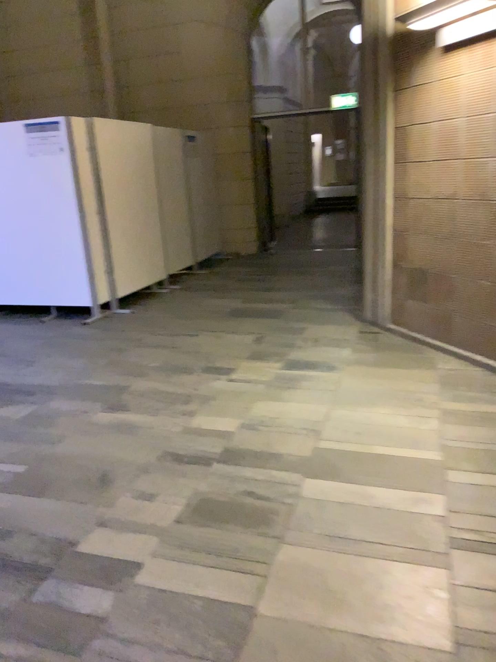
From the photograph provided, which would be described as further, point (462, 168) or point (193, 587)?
point (462, 168)

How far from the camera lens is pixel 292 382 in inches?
143

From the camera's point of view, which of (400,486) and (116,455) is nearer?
(400,486)

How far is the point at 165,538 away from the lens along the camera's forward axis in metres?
2.13

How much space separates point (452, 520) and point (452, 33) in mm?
2935

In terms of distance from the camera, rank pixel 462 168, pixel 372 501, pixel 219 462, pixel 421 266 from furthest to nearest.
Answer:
pixel 421 266 → pixel 462 168 → pixel 219 462 → pixel 372 501

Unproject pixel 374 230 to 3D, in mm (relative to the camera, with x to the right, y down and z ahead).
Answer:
(1043, -763, 4496)

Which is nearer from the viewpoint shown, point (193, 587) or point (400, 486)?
point (193, 587)

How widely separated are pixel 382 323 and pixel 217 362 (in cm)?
151

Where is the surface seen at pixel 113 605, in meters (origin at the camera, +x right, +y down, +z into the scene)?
(-0.44, 0.92, 1.81)

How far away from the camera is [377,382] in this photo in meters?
3.53

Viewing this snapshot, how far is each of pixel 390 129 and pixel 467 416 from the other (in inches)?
90.4

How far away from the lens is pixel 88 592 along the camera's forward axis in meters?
1.87

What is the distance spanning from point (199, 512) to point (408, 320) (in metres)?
2.68

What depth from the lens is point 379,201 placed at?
14.3 ft

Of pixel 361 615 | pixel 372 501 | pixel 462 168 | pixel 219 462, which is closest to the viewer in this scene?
pixel 361 615

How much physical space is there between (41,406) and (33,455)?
2.33 ft

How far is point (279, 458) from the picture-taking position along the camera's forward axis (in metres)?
2.68

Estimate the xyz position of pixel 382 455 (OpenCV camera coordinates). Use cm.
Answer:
(65, 63, 264)

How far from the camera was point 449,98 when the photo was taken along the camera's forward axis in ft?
11.8

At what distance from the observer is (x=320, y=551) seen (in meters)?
2.00

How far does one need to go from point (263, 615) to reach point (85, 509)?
98 centimetres

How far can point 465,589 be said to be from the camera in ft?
5.87
